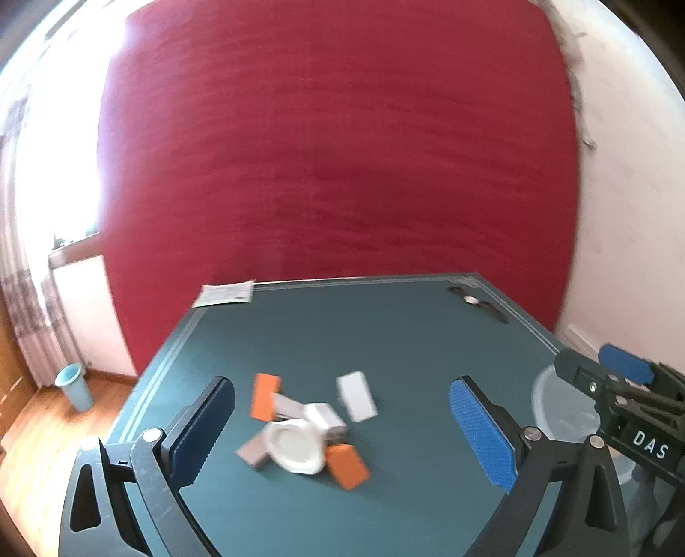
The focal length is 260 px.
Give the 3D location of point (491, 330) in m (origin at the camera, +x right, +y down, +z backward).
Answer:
(0.283, 0.056, -0.452)

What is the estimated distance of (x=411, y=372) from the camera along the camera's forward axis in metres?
0.37

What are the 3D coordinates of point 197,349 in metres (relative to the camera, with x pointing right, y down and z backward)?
(-0.265, 0.087, -0.417)

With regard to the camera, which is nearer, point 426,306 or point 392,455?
point 392,455

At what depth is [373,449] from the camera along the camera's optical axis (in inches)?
10.13

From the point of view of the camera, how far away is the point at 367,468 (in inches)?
9.30

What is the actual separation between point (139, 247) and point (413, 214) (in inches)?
31.87

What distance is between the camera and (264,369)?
38.2 centimetres

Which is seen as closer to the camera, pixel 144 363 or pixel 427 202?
pixel 427 202

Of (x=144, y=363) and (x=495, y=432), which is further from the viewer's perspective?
(x=144, y=363)

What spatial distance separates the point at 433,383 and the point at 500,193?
0.62 meters

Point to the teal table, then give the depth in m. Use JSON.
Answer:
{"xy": [385, 343], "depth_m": 0.438}

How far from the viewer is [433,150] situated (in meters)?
0.58

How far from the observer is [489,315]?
500mm

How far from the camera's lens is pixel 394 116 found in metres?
0.55

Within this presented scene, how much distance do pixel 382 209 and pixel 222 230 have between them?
421 millimetres

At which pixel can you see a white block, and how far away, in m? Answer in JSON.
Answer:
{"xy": [356, 396], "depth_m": 0.305}

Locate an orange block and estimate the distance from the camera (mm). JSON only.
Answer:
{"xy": [266, 396], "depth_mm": 299}

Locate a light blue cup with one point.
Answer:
(75,386)

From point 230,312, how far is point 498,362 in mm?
528

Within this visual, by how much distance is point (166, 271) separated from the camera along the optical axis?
651 mm
